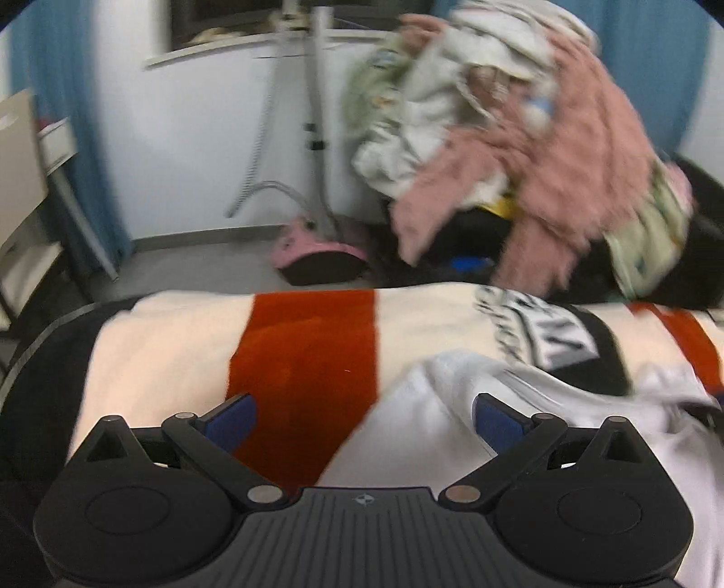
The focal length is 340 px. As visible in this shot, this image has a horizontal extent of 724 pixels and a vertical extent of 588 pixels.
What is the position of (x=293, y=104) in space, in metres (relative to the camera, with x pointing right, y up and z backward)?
(-0.214, 0.615, -0.821)

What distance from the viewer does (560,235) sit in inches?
23.58

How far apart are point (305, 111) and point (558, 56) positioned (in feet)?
2.291

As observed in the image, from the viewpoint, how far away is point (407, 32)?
596 millimetres

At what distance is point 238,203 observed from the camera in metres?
1.131

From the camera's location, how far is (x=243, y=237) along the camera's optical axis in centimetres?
123.9

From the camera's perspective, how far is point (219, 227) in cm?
120.1

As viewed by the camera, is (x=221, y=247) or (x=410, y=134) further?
(x=221, y=247)

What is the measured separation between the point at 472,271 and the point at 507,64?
0.471 metres

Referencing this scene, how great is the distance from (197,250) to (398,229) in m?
0.941

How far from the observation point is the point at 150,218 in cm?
112.4

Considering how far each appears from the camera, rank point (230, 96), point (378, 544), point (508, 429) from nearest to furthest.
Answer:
point (378, 544) → point (508, 429) → point (230, 96)

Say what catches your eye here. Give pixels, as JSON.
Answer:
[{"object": "white shirt", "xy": [453, 434]}]

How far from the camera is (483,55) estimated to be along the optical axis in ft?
1.596

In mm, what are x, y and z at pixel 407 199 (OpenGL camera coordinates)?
(83, 244, -673)

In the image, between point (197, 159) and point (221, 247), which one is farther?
point (221, 247)

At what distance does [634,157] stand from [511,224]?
1.205 ft

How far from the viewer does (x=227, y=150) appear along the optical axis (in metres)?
1.005
